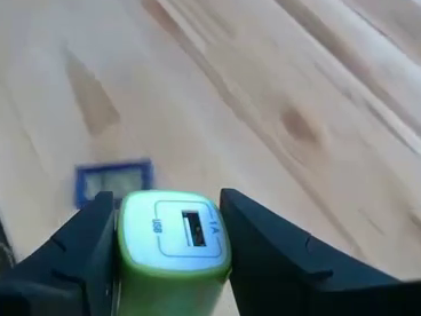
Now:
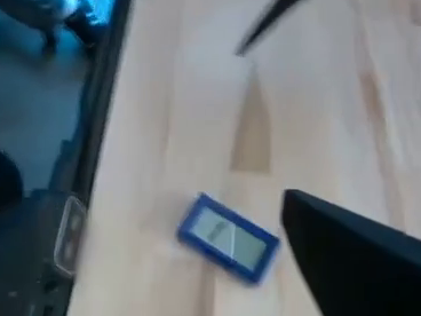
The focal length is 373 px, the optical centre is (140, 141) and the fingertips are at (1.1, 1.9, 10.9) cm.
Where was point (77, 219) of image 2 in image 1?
out of view
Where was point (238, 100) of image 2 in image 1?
[65, 78]
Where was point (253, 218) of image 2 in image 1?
[127, 157]
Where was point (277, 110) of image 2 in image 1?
[99, 68]
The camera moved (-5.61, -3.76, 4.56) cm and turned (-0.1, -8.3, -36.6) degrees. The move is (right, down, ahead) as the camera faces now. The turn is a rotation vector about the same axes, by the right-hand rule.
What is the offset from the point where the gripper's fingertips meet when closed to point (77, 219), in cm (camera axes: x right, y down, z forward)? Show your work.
Same point in image 1: out of view, so can't triangulate
Estimated depth ≈ 24.0 cm
Right of the camera = (x - centre x) × depth / focal length = (77 - 140) × 24.0 / 373 = -4.1 cm
Down from the camera = (y - centre y) × depth / focal length = (219 - 141) × 24.0 / 373 = 5.0 cm
From the fingertips = (right, down, depth) - fingertips = (-4.1, 5.0, 24.0) - (1.1, 1.9, 10.9) = (-5.2, 3.1, 13.1) cm
Between the fingers? no
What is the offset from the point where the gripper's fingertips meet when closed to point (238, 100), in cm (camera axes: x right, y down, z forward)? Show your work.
Same point in image 1: (65, 78)
Lens distortion: small
With the camera's turn undone = (65, 78) rotated by (0.1, 8.3, 36.6) degrees = (168, 63)
Parallax in x = 168 - 238 = -70 px
Pixels from centre = 168 - 140 = 28 px
Depth = (focal length × move right - pixels from centre × move ahead) / parallax = (373 × (-5.61) - 28 × 4.56) / (-70) = (-2092.53 - 127.68) / (-70) = -2220.21 / (-70) = 31.7 cm
Right of the camera = (x - centre x) × depth / focal length = (238 - 140) × 31.7 / 373 = 8.3 cm
Down from the camera = (y - centre y) × depth / focal length = (100 - 141) × 31.7 / 373 = -3.5 cm
From the fingertips = (right, down, depth) - fingertips = (8.3, -3.5, 31.7) - (1.1, 1.9, 10.9) = (7.2, -5.4, 20.8) cm
Between the fingers? no
